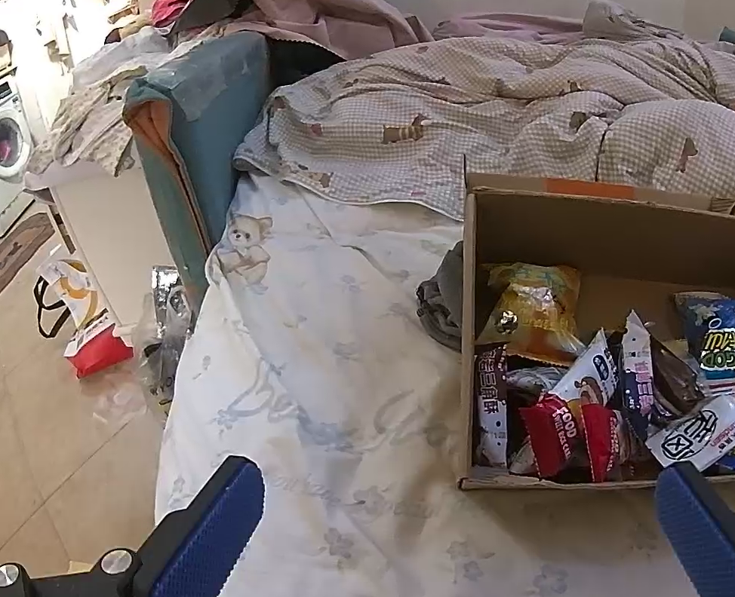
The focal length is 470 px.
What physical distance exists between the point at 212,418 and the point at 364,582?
0.188 metres

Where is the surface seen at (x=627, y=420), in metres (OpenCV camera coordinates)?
(0.154, 0.073, 0.241)

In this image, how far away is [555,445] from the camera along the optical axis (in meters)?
0.227

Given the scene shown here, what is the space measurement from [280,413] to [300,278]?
0.179 meters

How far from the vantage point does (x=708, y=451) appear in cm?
20.8

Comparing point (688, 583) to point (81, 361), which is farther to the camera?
point (81, 361)

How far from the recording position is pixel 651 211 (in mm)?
270

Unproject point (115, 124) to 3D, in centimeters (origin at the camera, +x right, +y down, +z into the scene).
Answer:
(-44.1, -29.5, 67.1)

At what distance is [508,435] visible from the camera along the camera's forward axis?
260 mm

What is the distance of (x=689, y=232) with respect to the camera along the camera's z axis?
280 millimetres

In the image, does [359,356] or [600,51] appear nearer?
[359,356]

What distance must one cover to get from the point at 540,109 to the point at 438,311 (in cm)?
41.5

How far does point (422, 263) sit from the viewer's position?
49.5 cm

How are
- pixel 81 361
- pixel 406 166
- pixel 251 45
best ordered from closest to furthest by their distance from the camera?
1. pixel 406 166
2. pixel 251 45
3. pixel 81 361

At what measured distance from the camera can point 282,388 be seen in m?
0.369

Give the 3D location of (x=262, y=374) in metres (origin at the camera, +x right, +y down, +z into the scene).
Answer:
(-0.091, 0.063, 0.389)

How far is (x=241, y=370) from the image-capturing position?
0.400 meters

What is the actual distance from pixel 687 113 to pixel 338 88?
21.66 inches

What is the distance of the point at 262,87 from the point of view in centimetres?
79.2

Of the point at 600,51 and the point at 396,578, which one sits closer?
the point at 396,578

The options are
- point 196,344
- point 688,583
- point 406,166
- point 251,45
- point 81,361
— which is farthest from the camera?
point 81,361

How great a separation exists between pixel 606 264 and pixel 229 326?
0.352m

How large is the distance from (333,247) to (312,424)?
0.781ft
